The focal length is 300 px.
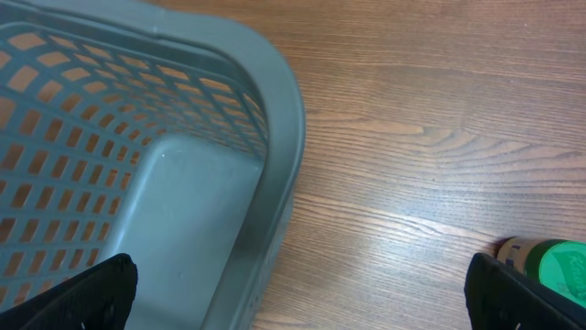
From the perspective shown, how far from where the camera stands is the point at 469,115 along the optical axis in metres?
0.40

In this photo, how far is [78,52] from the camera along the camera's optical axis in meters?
0.25

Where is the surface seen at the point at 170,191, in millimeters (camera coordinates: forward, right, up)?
(439, -182, -37)

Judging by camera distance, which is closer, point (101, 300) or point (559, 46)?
point (101, 300)

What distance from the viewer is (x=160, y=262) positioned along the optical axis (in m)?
0.42

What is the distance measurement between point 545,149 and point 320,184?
289mm

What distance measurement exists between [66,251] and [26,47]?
0.776 feet

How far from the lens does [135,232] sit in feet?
1.43

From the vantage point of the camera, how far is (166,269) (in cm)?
41.7

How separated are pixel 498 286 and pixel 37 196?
0.40 meters

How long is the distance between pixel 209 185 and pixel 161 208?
0.262 ft

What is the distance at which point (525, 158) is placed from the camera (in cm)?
37.5

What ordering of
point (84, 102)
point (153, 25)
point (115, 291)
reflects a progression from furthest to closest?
point (84, 102), point (153, 25), point (115, 291)

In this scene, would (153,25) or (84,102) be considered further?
(84,102)

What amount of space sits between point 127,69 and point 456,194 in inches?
15.40

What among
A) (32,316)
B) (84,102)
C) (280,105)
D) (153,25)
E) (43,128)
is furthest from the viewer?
(84,102)

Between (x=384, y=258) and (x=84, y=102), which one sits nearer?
(x=84, y=102)

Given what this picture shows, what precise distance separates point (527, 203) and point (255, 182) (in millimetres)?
348

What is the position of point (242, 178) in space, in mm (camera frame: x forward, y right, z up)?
(423, -73, -17)

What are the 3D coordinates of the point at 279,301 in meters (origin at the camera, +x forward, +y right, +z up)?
(0.394, -0.019, -0.179)

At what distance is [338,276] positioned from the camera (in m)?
0.39

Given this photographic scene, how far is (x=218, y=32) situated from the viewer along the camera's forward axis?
0.16m

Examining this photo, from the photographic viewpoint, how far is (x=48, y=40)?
0.799 feet
